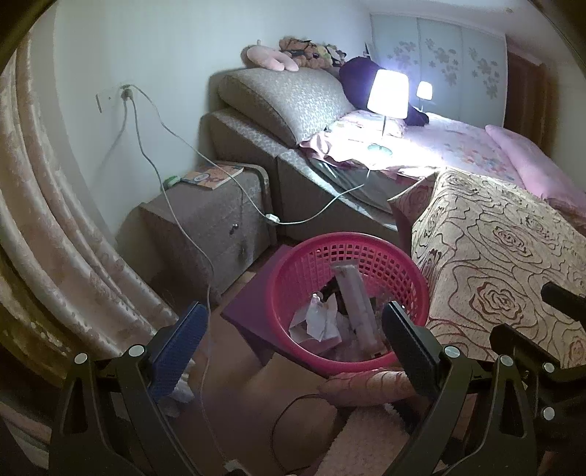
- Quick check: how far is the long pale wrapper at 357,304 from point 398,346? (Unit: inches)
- 9.4 inches
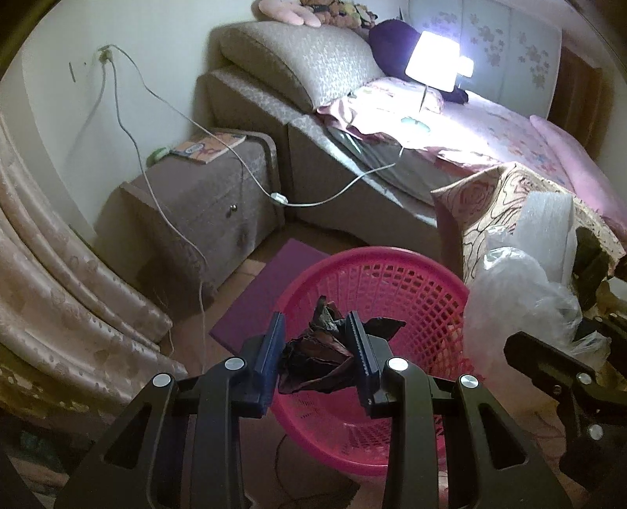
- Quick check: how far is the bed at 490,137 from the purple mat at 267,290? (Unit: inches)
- 40.2 inches
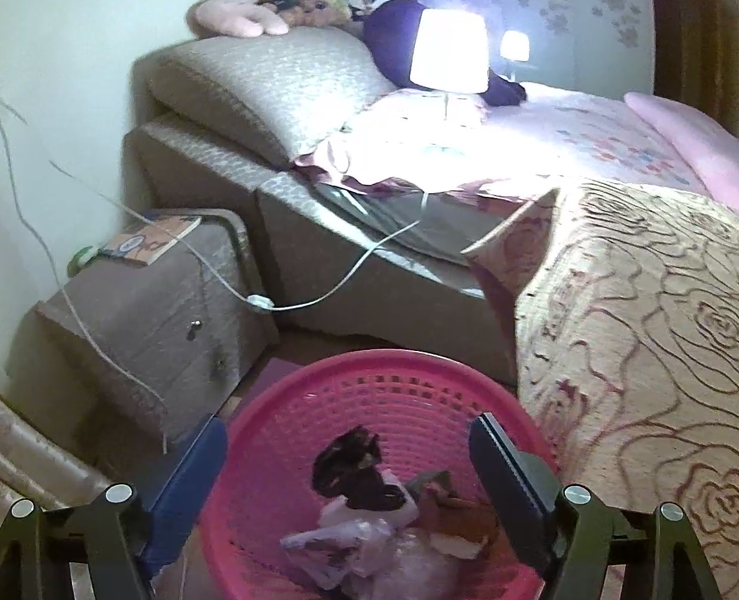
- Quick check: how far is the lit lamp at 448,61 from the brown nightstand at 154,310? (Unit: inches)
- 30.1 inches
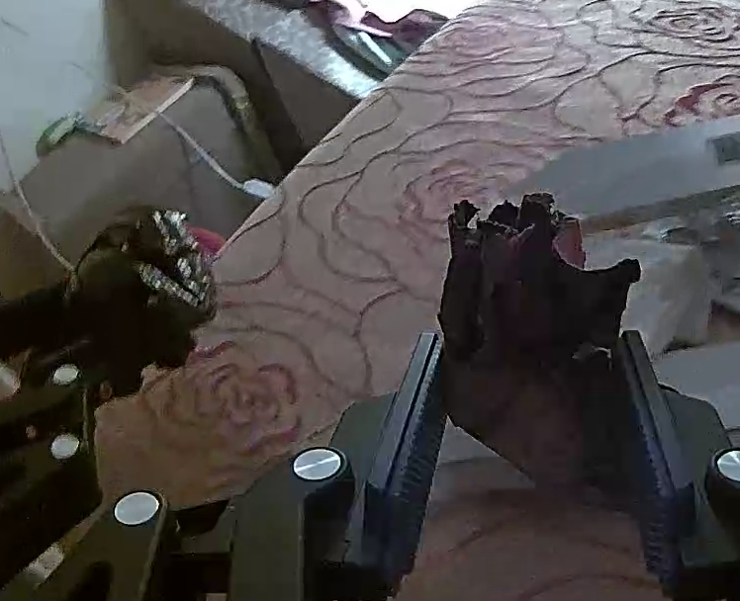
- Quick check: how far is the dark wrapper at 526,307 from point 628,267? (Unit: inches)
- 0.8 inches
